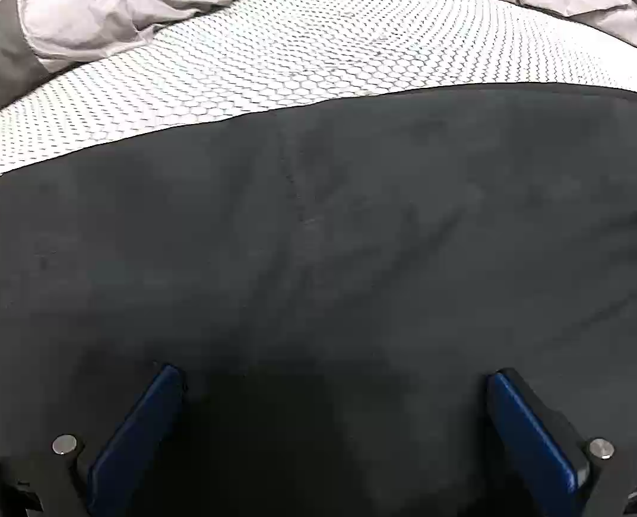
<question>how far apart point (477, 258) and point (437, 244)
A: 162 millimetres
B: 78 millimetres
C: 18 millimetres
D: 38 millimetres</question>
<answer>C</answer>
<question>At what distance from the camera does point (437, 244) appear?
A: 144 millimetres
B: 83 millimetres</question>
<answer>A</answer>
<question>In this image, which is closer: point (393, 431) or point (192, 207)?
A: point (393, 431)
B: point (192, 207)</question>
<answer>A</answer>
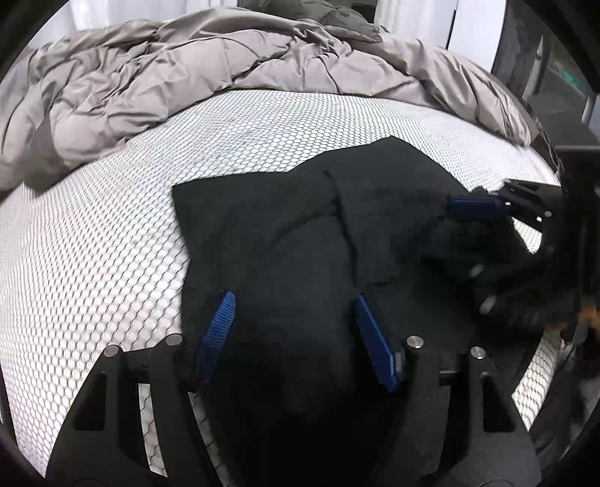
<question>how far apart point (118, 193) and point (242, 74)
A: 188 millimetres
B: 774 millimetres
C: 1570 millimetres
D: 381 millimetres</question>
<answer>D</answer>
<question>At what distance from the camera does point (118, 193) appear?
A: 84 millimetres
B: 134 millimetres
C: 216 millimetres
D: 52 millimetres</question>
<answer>C</answer>
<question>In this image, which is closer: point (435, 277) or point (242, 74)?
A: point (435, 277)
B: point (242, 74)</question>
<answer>A</answer>
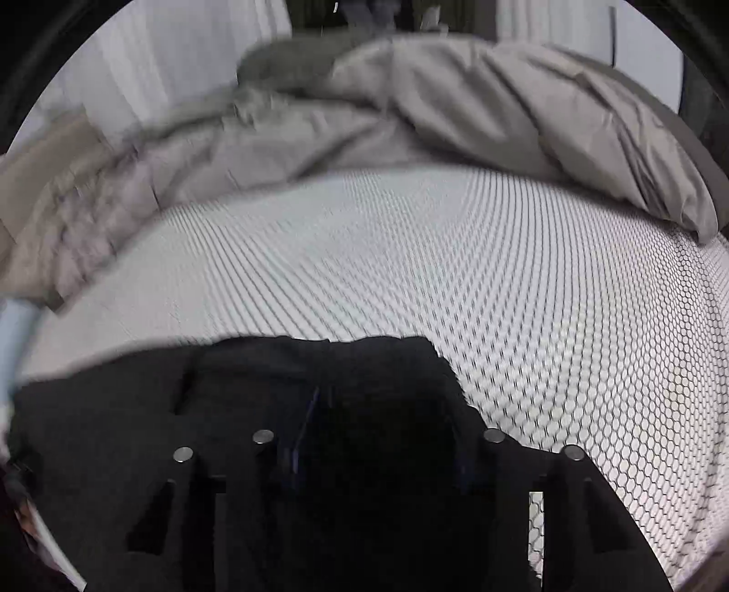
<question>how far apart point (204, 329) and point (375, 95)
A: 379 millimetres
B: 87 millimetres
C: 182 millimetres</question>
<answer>A</answer>
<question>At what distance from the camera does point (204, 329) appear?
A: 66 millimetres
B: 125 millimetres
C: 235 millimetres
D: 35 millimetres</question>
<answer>C</answer>
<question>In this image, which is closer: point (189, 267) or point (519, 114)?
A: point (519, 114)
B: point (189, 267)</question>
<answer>A</answer>
